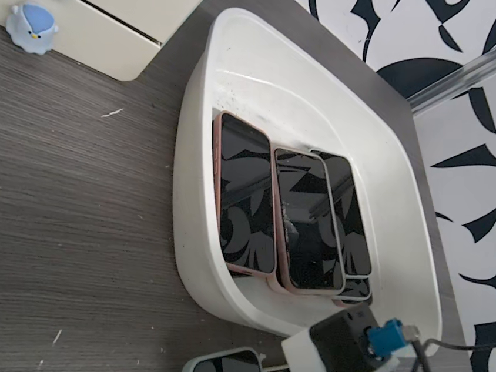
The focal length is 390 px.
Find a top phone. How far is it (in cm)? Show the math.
Location: (243, 150)
Endpoints: (241, 119), (247, 274)
Size in pixels = √((247 - 241)² + (274 - 119)²) = 155 px
True size ≈ 15.2 cm
Depth = focal length · true size / size in pixels = 390 · 15.2 / 155 = 38.2 cm
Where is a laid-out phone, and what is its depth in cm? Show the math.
Location: (309, 265)
Endpoints: (305, 153), (311, 293)
Size in pixels = √((311 - 305)² + (293 - 153)²) = 140 px
True size ≈ 15.1 cm
Depth = focal length · true size / size in pixels = 390 · 15.1 / 140 = 42.1 cm
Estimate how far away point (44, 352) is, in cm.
24.3
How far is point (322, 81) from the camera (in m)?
0.45
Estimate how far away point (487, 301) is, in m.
0.74
